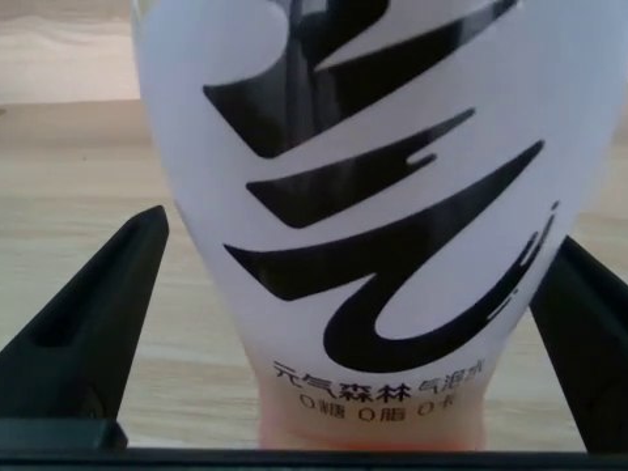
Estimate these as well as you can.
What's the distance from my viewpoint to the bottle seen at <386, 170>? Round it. Maybe 5 cm.
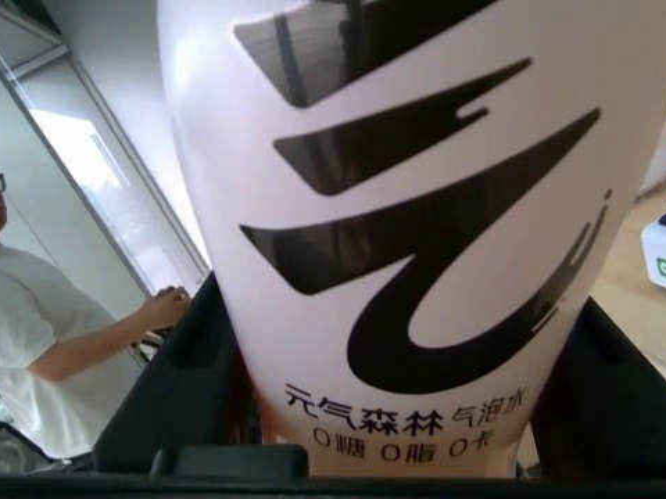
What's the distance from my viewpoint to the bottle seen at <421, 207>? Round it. Maybe 5 cm.
